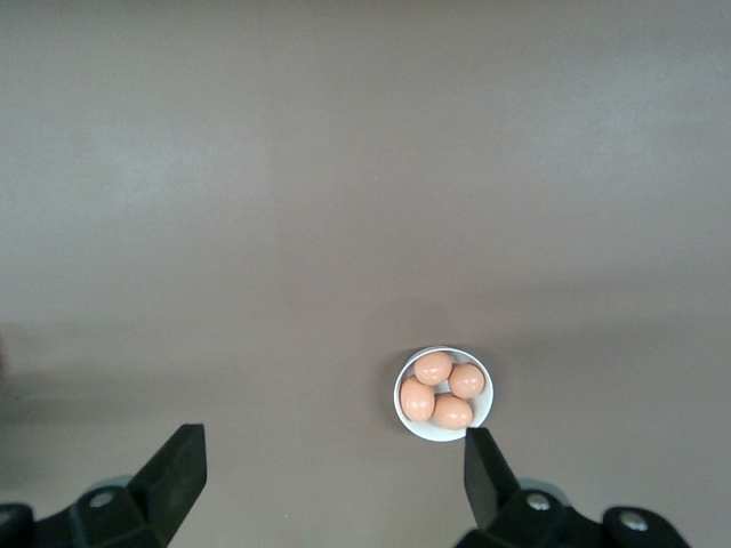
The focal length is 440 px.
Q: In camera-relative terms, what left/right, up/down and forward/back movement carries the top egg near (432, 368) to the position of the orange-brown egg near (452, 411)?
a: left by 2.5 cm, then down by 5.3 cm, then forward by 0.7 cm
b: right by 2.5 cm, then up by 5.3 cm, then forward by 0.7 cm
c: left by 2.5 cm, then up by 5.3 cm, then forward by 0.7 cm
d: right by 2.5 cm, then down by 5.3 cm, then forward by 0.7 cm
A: d
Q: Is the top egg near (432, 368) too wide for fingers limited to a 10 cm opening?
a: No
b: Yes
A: a
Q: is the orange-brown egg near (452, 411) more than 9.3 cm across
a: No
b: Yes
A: a
